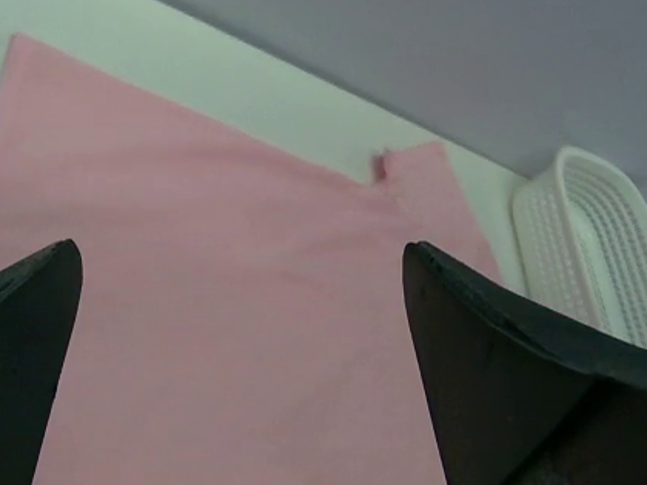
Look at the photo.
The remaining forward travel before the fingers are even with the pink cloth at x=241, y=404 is 7.3 centimeters.
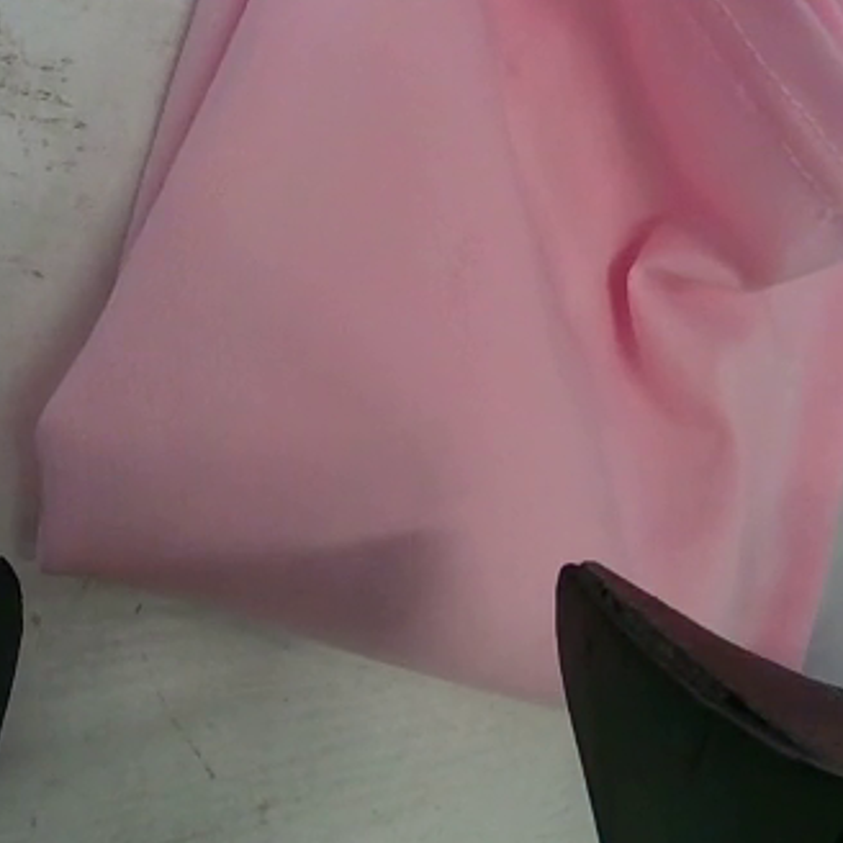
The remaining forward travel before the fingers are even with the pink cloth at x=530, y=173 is 9.7 centimeters.
